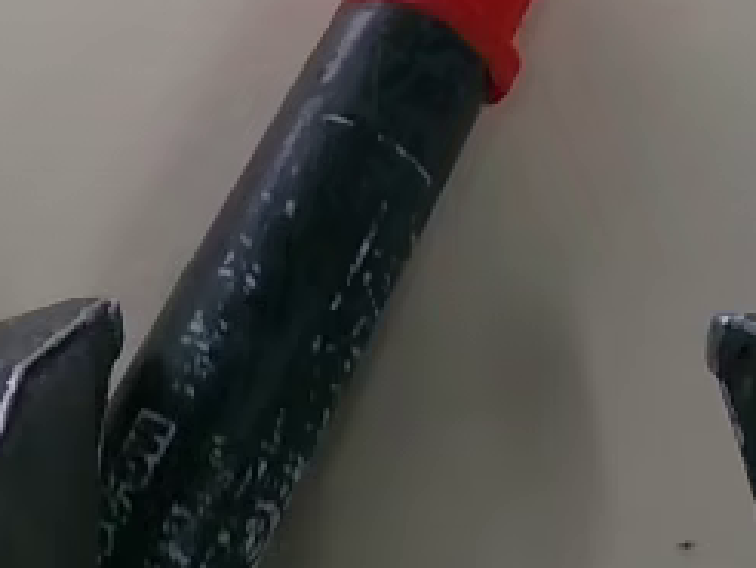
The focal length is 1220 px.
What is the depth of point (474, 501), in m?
0.11
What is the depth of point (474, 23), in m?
0.12
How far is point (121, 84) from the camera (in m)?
0.13
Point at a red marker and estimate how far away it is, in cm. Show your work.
Position in the image: (308, 247)
Opposite edges: (191, 260), (363, 349)
Size in the image = sqrt((363 - 191)^2 + (349 - 260)^2) = 194 px
Actual size: about 1.7 cm
Depth = focal length * actual size / size in the image = 1220 * 1.7 / 194 = 10.7 cm
